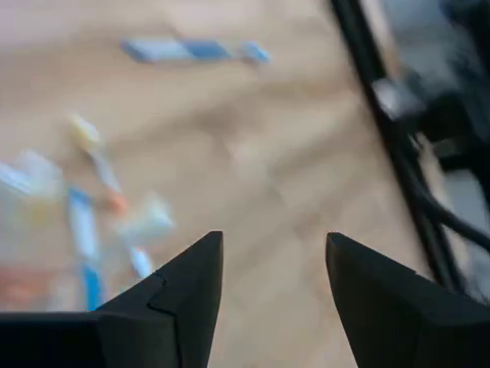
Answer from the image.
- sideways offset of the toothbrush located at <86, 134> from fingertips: 5.9 in to the left
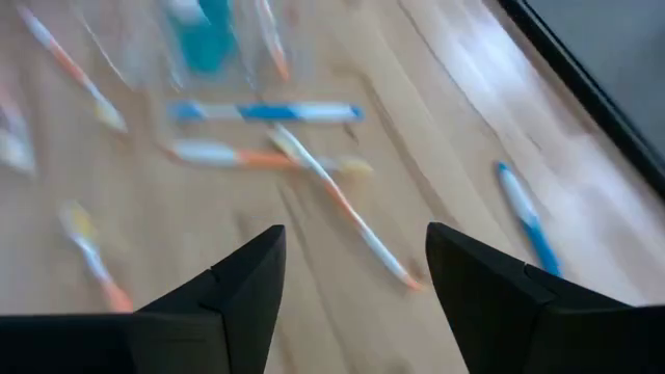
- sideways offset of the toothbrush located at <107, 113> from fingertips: 8.5 in to the left
